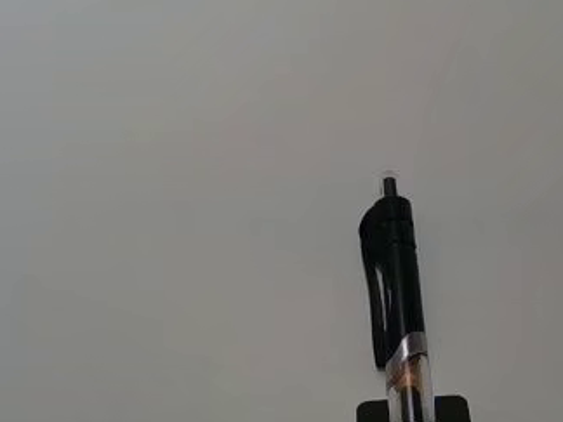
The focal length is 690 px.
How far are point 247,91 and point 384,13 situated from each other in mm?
55

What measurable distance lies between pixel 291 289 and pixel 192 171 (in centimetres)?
4.8

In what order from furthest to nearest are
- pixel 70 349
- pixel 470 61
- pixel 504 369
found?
pixel 470 61
pixel 70 349
pixel 504 369

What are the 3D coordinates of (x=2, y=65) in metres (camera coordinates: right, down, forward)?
(-0.093, -0.049, 0.246)

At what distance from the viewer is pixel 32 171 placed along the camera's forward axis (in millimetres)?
222

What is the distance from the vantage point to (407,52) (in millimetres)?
220

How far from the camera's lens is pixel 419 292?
172mm

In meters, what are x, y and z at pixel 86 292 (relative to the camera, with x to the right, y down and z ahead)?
(-0.053, 0.022, 0.198)

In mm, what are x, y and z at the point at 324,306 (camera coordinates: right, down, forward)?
(12, 26, 187)

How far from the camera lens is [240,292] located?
192mm

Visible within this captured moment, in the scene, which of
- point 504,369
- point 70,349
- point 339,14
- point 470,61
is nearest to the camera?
point 504,369

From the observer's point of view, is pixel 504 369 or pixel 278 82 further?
pixel 278 82

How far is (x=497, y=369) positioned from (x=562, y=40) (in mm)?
113

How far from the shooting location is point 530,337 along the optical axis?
167 millimetres

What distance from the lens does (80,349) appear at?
0.628 ft

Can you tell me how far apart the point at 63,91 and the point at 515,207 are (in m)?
0.149

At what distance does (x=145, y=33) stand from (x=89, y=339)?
4.25 inches

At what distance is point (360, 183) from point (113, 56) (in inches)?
3.89

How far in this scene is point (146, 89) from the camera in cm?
23.0

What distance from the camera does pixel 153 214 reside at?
205 millimetres

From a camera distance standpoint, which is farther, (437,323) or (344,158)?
(344,158)

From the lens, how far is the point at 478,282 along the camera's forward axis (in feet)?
0.579

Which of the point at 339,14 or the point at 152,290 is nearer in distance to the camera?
the point at 152,290
